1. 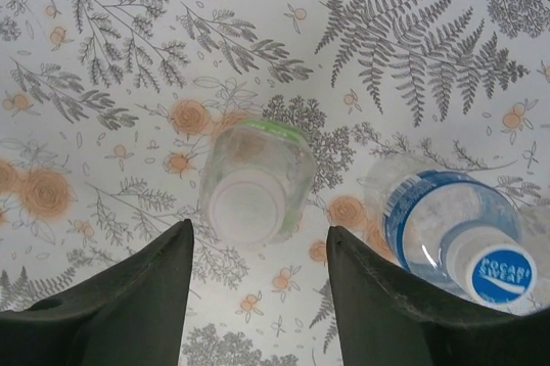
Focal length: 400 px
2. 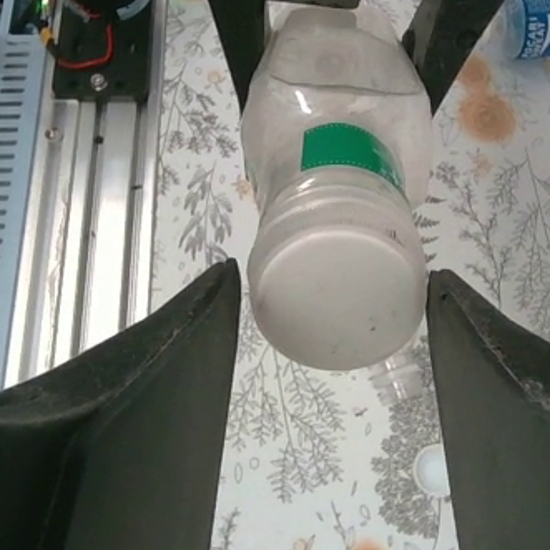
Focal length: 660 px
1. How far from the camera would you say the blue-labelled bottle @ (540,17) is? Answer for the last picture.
0.491 meters
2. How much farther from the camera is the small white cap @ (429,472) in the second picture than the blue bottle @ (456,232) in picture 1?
0.224 meters
